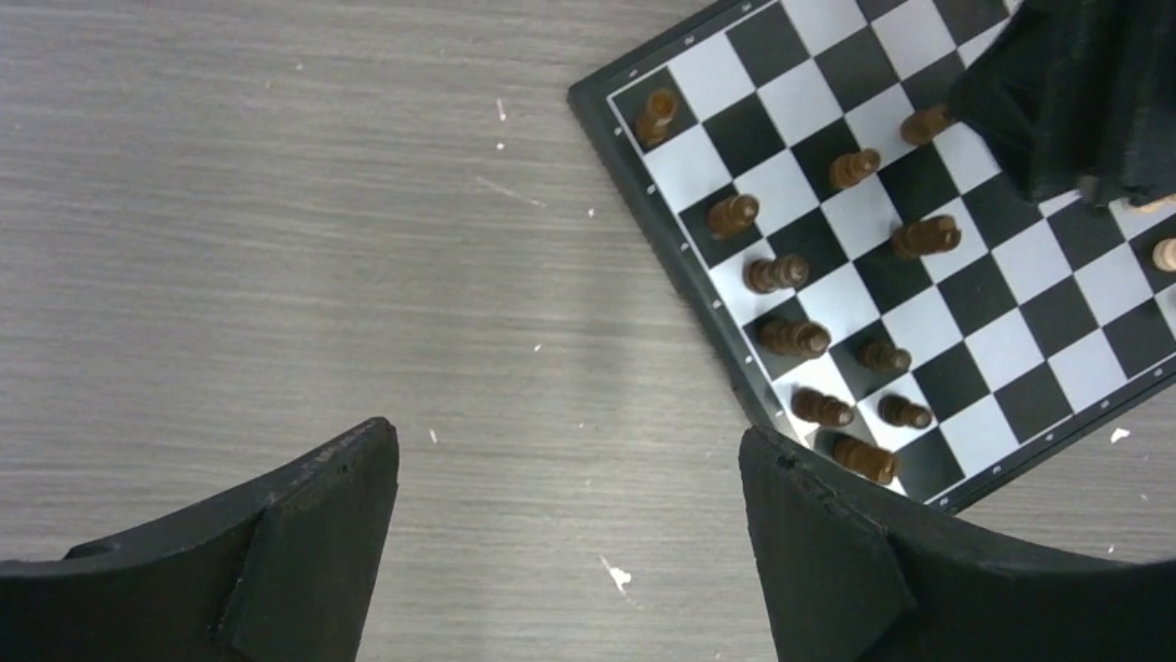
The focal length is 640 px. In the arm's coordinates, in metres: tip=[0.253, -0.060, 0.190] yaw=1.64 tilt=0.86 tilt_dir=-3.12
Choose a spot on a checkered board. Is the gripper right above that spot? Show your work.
Checkered board: at (1044, 332)
Spot straight below the gripper: (552, 387)
Offset right in the picture ~ 0.247 m
Offset up in the picture ~ 0.028 m
Picture right, in the arm's axes = (cos(yaw), sin(yaw)) = (cos(1.64), sin(1.64)) = (-0.069, 0.998)
Picture up, in the arm's axes = (-sin(yaw), cos(yaw)) = (-0.998, -0.069)
Move = offset right * picture right + offset up * picture up = 0.247 * (-0.069, 0.998) + 0.028 * (-0.998, -0.069) = (-0.045, 0.245) m
Goal = tip + move = (0.253, -0.060) + (-0.045, 0.245) = (0.208, 0.185) m
Distance to move = sqrt((-0.045)**2 + 0.245**2) = 0.249 m
Lined up (within 0.02 m)? 0.249 >= 0.02, so no
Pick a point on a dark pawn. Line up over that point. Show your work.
Dark pawn: at (818, 409)
Spot straight below the gripper: (552, 387)
Offset right in the picture ~ 0.121 m
Offset up in the picture ~ -0.007 m
Picture right, in the arm's axes = (cos(yaw), sin(yaw)) = (cos(1.64), sin(1.64)) = (-0.069, 0.998)
Picture up, in the arm's axes = (-sin(yaw), cos(yaw)) = (-0.998, -0.069)
Move = offset right * picture right + offset up * picture up = 0.121 * (-0.069, 0.998) + (-0.007) * (-0.998, -0.069) = (-0.001, 0.121) m
Goal = tip + move = (0.253, -0.060) + (-0.001, 0.121) = (0.252, 0.061) m
Distance to move = sqrt((-0.001)**2 + 0.121**2) = 0.121 m
Already lined up (within 0.02 m)? 0.121 >= 0.02, so no
